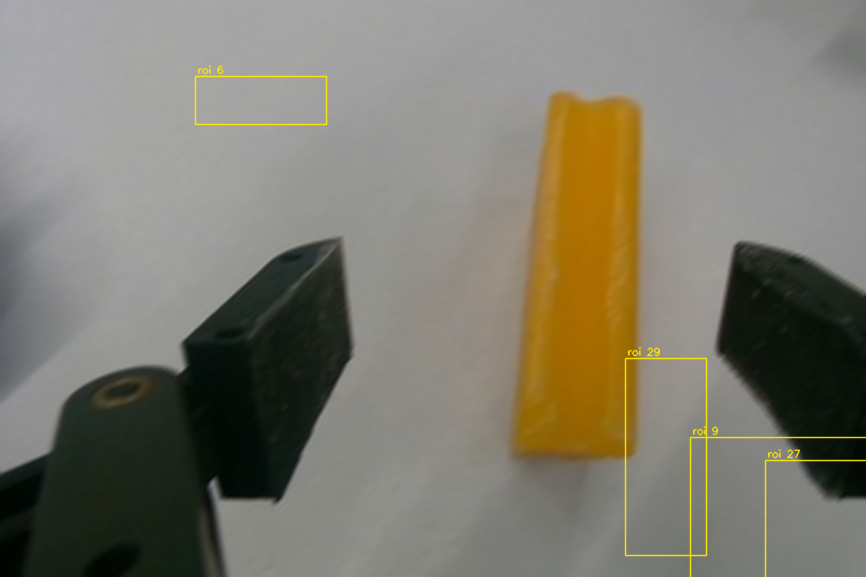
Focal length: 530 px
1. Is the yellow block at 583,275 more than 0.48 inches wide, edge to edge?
yes
